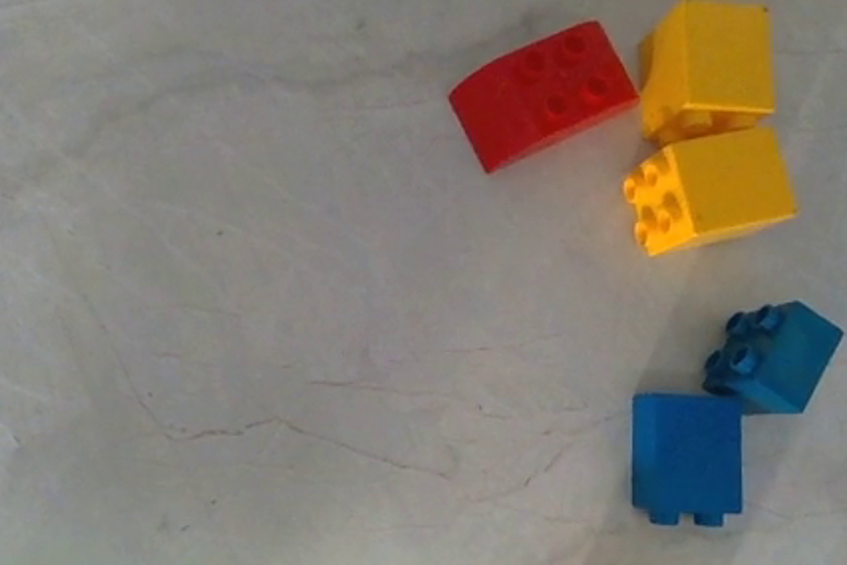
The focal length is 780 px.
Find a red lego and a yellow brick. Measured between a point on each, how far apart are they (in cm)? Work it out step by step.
Red lego: pixel (555, 88), depth ≈ 26.4 cm
Yellow brick: pixel (704, 189), depth ≈ 25.2 cm
Gap across the image ≈ 5.8 cm
Depth gap = 26.4 - 25.2 = 1.2 cm
Distance = sqrt(gap across the image^2 + depth gap^2) = sqrt(5.8^2 + 1.2^2) = 5.9 cm
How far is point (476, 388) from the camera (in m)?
0.267
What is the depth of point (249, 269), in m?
0.263
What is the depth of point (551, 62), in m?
0.265
